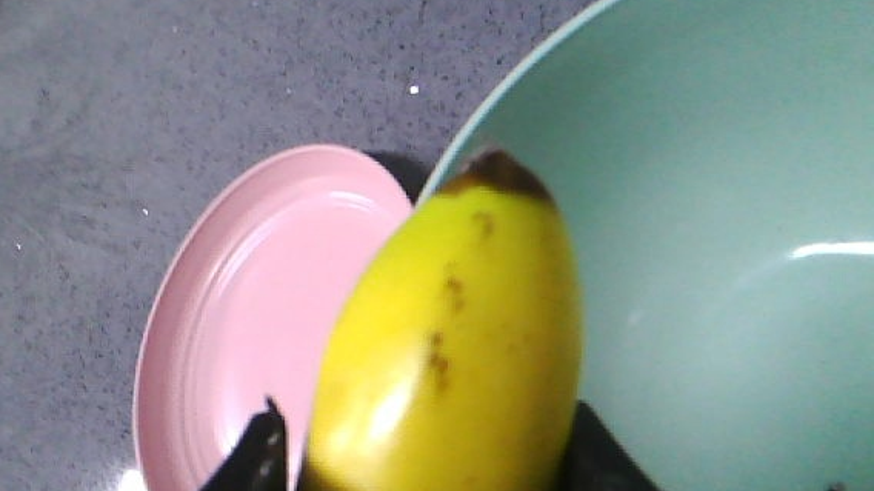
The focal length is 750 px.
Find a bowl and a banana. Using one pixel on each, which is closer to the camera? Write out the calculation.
Bowl: at (694, 117), depth ≈ 21.5 cm
Banana: at (445, 399), depth ≈ 8.5 cm
Comparison: 8.5 < 21.5
Closer to the camera: banana
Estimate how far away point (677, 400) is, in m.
0.237
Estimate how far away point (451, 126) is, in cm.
35.6
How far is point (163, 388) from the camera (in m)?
0.409
